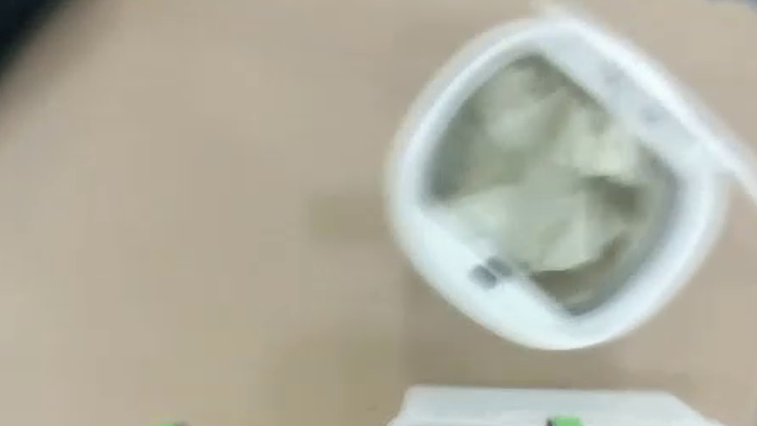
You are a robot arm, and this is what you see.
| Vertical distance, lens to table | 390 millimetres |
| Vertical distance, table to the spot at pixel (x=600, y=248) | 75 millimetres |
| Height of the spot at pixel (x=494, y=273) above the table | 128 millimetres |
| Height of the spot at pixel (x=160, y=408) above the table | 0 millimetres |
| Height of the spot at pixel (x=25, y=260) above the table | 0 millimetres |
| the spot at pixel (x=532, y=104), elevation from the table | 68 millimetres |
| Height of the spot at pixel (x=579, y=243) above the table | 74 millimetres |
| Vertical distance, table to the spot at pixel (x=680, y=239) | 127 millimetres |
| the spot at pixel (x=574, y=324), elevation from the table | 128 millimetres |
